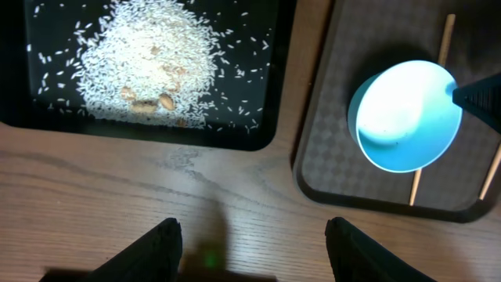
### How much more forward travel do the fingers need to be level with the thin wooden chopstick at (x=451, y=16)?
10.1 in

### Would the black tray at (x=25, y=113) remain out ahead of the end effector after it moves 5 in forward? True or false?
true

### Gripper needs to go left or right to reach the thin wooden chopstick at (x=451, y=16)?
right

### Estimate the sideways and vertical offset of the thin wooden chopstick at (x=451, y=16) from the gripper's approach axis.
right by 9.1 in, up by 2.9 in

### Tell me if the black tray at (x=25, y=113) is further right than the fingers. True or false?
false

